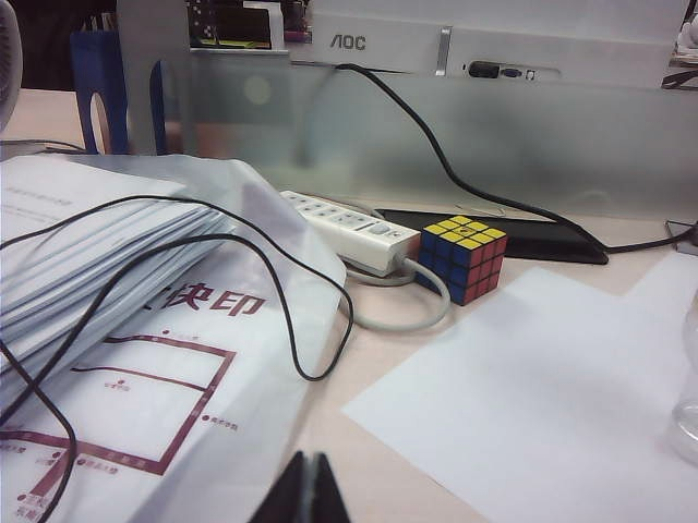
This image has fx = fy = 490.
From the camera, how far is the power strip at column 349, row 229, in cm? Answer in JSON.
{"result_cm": 48.4}
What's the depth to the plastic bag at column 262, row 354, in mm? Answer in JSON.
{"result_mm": 336}
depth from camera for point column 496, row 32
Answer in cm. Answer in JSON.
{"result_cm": 71.8}
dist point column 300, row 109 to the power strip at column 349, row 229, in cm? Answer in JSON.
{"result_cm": 22.9}
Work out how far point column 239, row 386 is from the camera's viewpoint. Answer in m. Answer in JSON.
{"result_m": 0.312}
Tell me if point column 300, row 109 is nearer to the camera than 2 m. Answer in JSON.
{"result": true}
